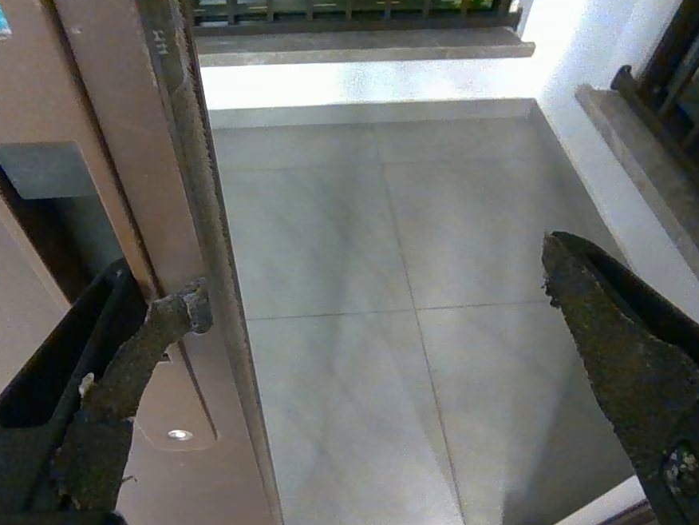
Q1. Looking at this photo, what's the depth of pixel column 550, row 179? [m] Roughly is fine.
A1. 1.37 m

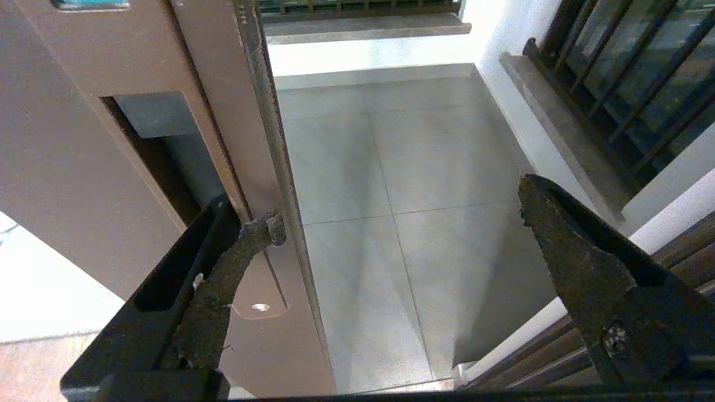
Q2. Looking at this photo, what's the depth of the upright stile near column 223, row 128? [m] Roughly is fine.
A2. 0.11 m

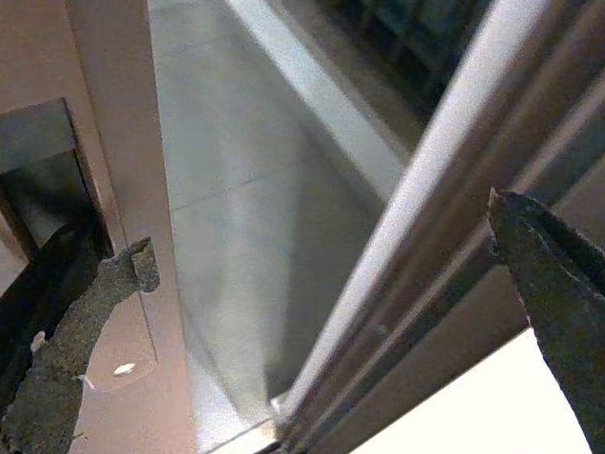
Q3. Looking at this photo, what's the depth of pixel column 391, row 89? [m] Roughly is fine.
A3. 1.01 m

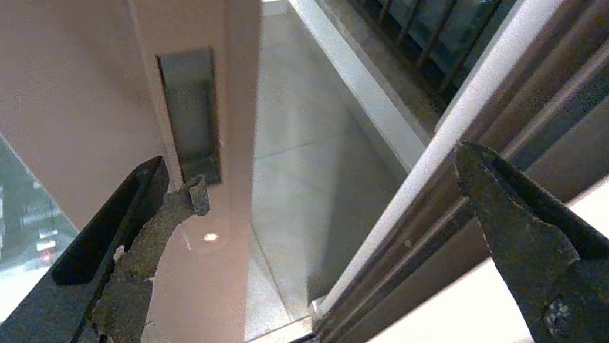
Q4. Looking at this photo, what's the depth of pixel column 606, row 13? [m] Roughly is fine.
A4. 0.24 m

